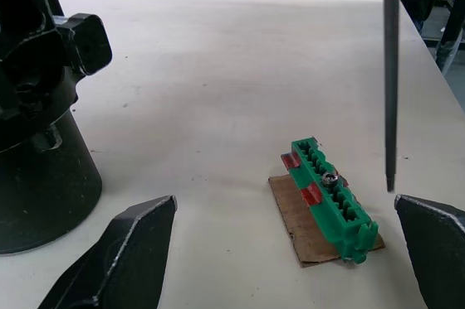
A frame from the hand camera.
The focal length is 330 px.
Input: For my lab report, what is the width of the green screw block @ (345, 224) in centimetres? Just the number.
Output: 1.3
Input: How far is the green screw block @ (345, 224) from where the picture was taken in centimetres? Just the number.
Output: 9.0
